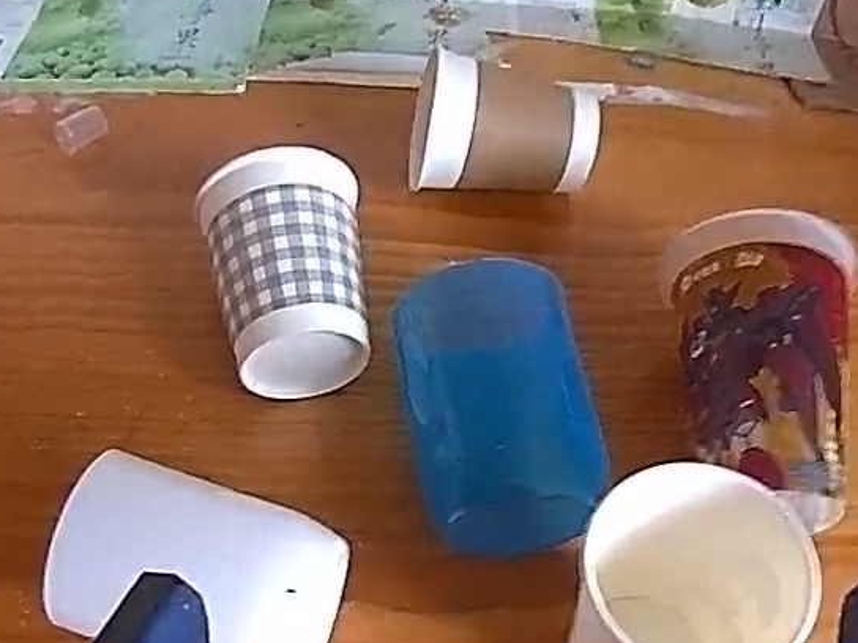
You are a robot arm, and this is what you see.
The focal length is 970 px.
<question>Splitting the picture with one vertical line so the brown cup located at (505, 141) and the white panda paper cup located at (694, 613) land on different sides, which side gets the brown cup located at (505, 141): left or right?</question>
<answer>left</answer>
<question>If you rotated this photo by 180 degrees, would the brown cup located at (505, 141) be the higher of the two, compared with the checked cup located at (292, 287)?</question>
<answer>no</answer>
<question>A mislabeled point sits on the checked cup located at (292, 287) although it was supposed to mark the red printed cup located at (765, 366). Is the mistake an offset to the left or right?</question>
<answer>left</answer>
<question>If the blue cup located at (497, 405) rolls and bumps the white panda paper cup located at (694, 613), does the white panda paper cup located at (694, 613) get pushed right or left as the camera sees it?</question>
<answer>right</answer>
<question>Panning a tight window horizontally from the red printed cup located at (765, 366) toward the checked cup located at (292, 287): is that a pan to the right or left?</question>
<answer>left</answer>
